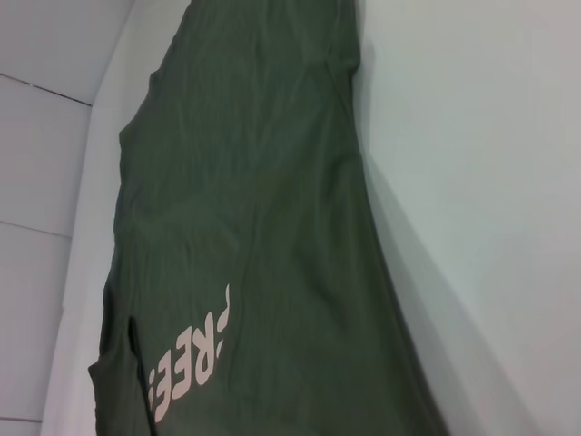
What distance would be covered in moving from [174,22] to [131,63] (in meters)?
0.287

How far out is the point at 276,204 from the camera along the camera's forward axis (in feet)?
1.190

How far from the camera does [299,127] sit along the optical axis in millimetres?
359

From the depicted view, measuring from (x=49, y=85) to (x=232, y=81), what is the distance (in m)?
1.007

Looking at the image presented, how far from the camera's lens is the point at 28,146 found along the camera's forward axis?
1250 mm

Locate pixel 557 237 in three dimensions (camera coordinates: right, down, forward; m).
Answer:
(0.099, 0.006, 0.209)

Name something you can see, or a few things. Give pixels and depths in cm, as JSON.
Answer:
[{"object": "shirt", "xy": [255, 228], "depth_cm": 38.3}, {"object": "desk", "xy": [472, 182], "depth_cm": 24.4}]

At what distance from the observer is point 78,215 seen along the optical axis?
45.94 inches

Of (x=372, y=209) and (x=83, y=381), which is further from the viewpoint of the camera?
(x=83, y=381)

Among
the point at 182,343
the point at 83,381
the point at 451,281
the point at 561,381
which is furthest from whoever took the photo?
the point at 83,381

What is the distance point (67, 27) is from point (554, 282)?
49.95 inches

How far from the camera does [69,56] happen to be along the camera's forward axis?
1287 mm

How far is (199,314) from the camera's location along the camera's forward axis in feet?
1.447

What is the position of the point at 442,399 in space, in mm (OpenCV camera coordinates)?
(61, 74, 231)

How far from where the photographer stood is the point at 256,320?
348mm

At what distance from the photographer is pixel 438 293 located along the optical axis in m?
0.245

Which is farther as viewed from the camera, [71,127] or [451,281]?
[71,127]

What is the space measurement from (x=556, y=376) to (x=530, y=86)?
0.117m
